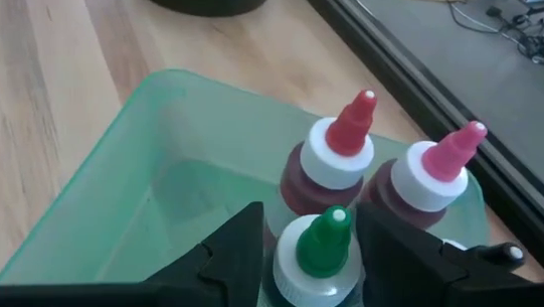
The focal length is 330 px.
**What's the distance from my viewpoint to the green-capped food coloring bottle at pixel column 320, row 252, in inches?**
3.6 in

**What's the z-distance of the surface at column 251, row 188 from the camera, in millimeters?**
218 mm

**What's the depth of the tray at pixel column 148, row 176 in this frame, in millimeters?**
202 mm

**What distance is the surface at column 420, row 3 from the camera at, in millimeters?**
2317 mm

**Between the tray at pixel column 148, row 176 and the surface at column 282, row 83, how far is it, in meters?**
0.142 m

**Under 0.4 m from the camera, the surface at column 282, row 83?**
yes

